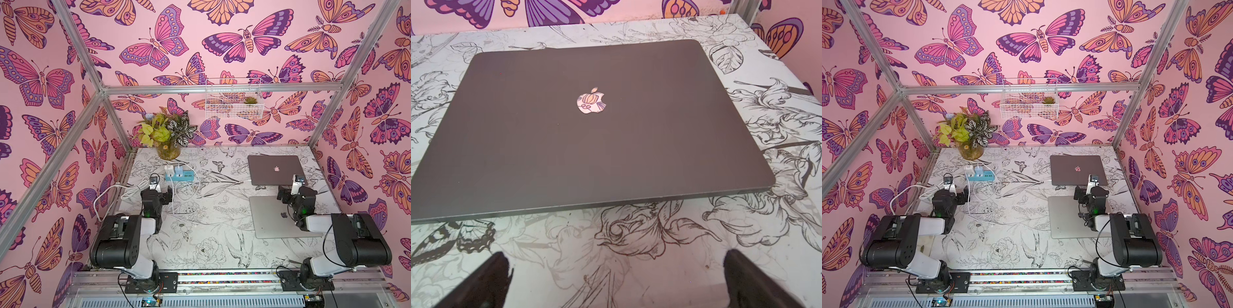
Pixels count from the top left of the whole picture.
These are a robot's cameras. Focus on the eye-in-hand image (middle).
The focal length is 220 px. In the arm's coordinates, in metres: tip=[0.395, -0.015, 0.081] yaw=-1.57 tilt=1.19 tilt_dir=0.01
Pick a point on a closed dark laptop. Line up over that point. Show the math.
Closed dark laptop: pixel (588, 128)
Going straight down, the gripper lands at: (618, 294)
Offset right in the picture ≈ -0.028 m
Offset up in the picture ≈ 0.126 m
Picture right, in the arm's axes = (cos(yaw), sin(yaw)) = (cos(-1.57), sin(-1.57)) = (0.001, -1.000)
Picture up, in the arm's axes = (-sin(yaw), cos(yaw)) = (1.000, 0.001)
Move = offset right × picture right + offset up × picture up = -0.028 × (0.001, -1.000) + 0.126 × (1.000, 0.001) = (0.126, 0.028) m
Goal = tip + move = (0.395, -0.015) + (0.126, 0.028) = (0.521, 0.013) m
Distance to move = √(0.126² + 0.028²) = 0.129 m
Lined up already (within 0.02 m)? 0.129 ≥ 0.02, so no
